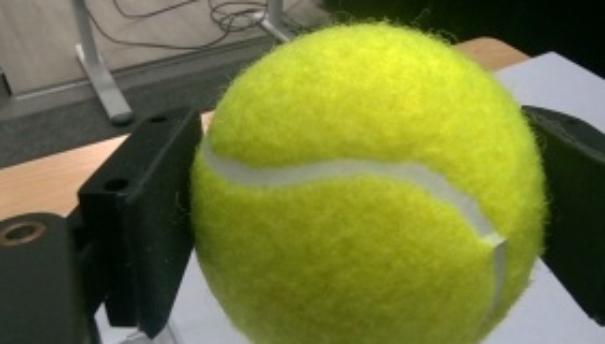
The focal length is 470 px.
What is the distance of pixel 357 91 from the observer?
0.08 meters

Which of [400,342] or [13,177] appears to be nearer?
[400,342]

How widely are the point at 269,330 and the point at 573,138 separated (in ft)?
0.23

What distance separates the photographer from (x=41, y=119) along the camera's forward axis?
1550 millimetres

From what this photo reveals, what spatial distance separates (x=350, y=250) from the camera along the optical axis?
0.07 m

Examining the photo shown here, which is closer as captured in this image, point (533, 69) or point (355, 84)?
point (355, 84)

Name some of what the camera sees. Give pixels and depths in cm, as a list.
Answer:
- yellow tennis ball [367,198]: 7.4 cm

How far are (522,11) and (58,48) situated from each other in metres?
1.72

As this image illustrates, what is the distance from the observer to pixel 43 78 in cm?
172.8

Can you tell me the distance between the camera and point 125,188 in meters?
0.08

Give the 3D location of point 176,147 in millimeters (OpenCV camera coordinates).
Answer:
(-25, -5, 96)

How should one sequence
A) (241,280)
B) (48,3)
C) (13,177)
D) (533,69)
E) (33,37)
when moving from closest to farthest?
(241,280) → (13,177) → (533,69) → (33,37) → (48,3)

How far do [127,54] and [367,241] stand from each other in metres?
2.01

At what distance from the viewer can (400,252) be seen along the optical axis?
2.91 inches

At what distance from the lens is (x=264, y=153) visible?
81 mm

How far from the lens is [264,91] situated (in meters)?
0.08

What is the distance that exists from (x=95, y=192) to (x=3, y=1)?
8.533ft

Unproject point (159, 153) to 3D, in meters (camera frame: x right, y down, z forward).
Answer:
(-0.026, -0.003, 0.089)
